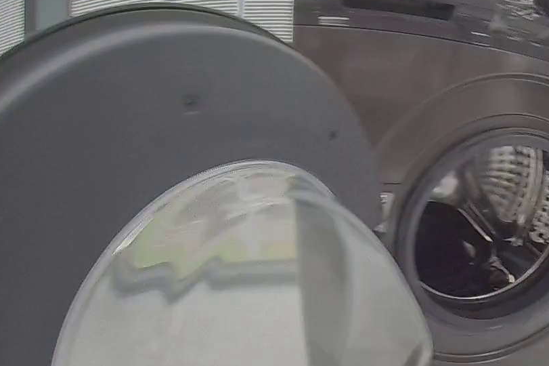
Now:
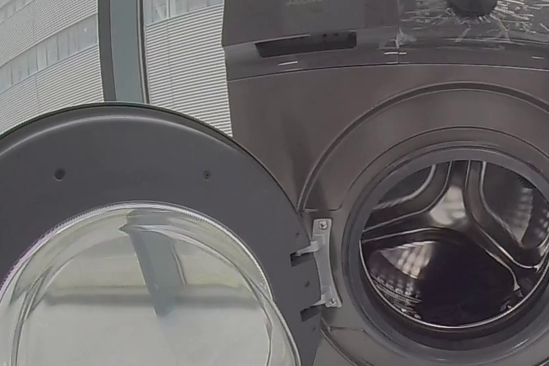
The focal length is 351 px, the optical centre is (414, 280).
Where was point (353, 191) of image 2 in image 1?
[418, 165]
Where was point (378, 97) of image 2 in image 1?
[461, 75]
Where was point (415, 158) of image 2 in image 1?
[483, 139]
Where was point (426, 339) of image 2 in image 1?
[452, 311]
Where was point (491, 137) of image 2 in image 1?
[546, 128]
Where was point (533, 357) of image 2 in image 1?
[543, 321]
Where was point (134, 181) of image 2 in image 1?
[270, 132]
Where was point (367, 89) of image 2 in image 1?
[453, 65]
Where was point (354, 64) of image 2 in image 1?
[445, 38]
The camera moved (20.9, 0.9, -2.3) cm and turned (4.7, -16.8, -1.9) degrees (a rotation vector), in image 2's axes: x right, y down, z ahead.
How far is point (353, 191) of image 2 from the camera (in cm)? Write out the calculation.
In image 1: (418, 165)
Lens distortion: small
Corrected for the turn = (418, 165) rotated by (-4.7, 16.8, 1.9) degrees = (527, 193)
Shift in x = 527 - 353 = 174 px
Pixels from centre = 527 - 414 = 113 px
Depth = (focal length * move right - pixels from centre * move ahead) / shift = (351 * 20.9 - 113 * (-2.3)) / 174 = (7335.9 - (-259.9)) / 174 = 7595.8 / 174 = 43.7 cm
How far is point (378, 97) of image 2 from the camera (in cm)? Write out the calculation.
In image 1: (461, 75)
Lens distortion: too large to triangulate
Depth by eye ≈ 37.3 cm
